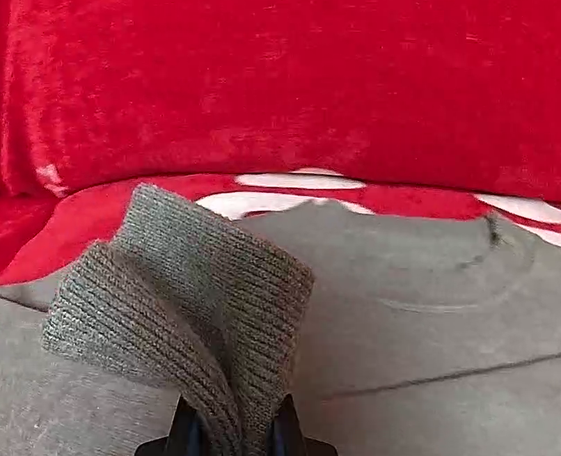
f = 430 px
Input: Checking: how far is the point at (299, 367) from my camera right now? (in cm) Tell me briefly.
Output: Looking through the camera, the point at (299, 367) is about 21.5 centimetres away.
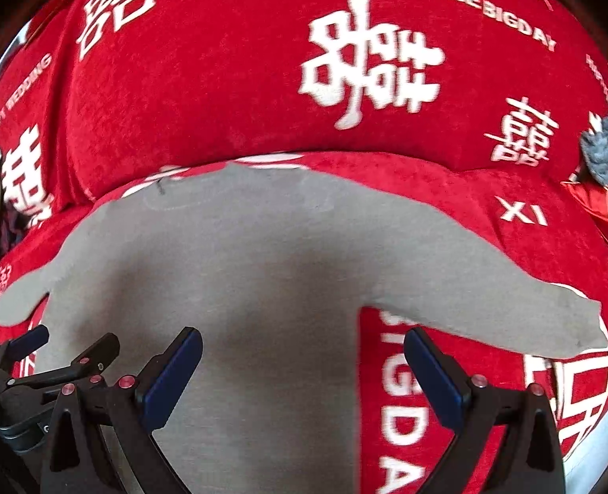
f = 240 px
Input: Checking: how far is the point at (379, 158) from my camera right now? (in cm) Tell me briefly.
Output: Looking through the camera, the point at (379, 158) is about 34.3 centimetres away.
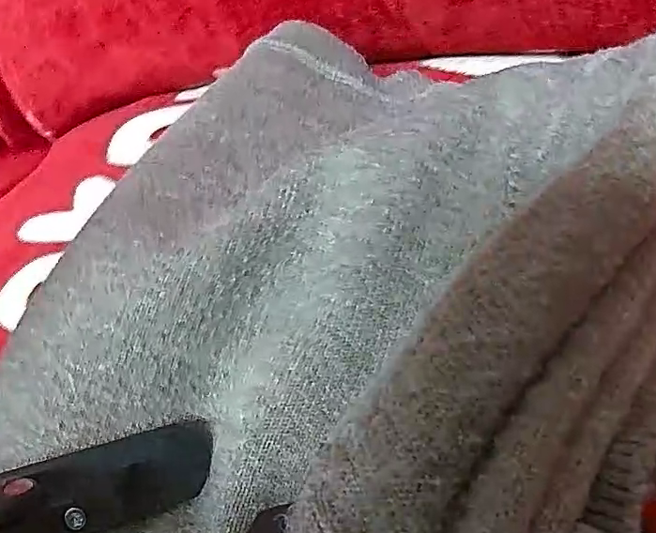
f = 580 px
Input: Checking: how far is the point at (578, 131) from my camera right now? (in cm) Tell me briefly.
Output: Looking through the camera, the point at (578, 131) is about 13.2 centimetres away.
